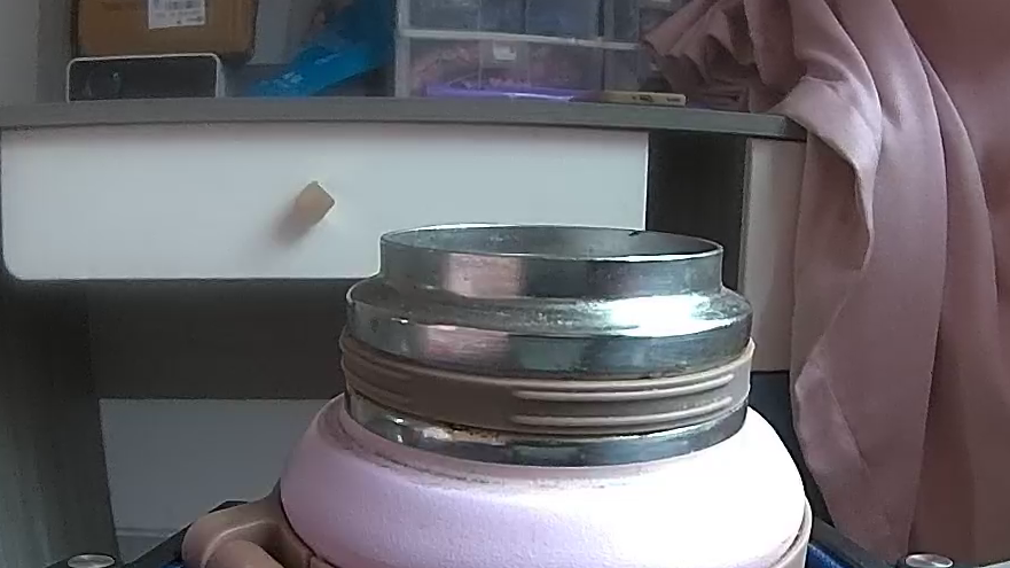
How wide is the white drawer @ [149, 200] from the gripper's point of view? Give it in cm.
13.1cm
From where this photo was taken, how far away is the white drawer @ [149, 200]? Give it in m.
0.692m
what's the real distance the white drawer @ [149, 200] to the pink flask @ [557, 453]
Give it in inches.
27.5in
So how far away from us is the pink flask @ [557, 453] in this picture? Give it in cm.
9.3cm
